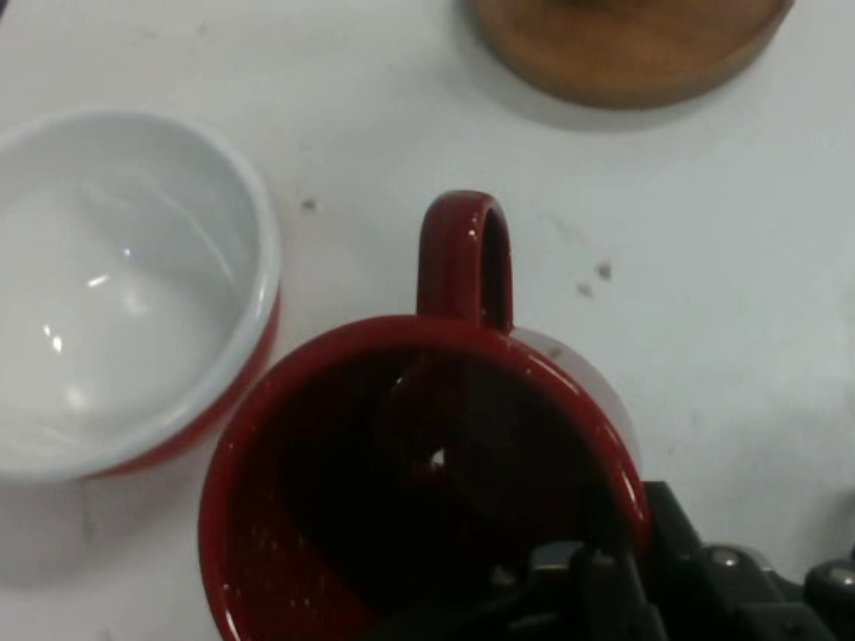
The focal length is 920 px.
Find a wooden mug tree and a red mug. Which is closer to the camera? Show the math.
Wooden mug tree: at (589, 52), depth ≈ 40.1 cm
Red mug: at (403, 457), depth ≈ 23.4 cm
Comparison: 23.4 < 40.1
Closer to the camera: red mug
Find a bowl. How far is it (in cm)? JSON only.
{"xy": [133, 250], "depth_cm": 38.8}
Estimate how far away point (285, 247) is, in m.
0.40
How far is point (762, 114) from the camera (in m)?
0.40
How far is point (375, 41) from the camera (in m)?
0.43
